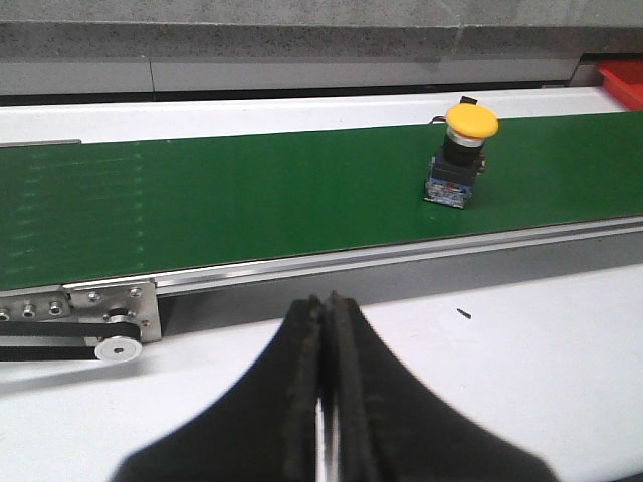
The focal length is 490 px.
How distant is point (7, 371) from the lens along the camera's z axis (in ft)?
1.09

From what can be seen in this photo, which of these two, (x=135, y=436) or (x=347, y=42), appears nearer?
(x=135, y=436)

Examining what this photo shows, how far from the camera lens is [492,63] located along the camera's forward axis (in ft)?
2.22

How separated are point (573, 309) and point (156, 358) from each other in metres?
0.34

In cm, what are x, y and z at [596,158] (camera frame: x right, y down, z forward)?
(26.3, -5.8, 47.6)

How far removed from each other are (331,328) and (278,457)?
0.05m

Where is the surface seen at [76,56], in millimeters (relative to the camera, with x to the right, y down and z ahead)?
(-259, -171, 525)

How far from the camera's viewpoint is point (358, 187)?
40.6 cm

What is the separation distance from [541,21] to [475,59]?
9.7 cm

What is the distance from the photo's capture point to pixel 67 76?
0.55 metres

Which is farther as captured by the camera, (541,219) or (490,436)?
(541,219)

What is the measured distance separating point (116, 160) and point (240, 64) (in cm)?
24.5

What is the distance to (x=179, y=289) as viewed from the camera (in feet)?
1.09

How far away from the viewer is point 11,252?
1.041 ft

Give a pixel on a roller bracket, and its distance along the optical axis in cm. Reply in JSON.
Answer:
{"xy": [112, 312], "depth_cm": 32.2}

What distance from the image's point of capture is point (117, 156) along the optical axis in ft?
1.31

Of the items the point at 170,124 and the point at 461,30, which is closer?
the point at 170,124

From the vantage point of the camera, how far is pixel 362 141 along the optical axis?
45.6 cm
